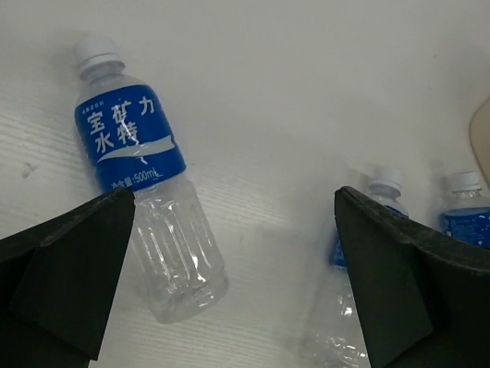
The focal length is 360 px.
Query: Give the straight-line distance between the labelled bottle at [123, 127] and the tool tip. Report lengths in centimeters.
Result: 12.8 centimetres
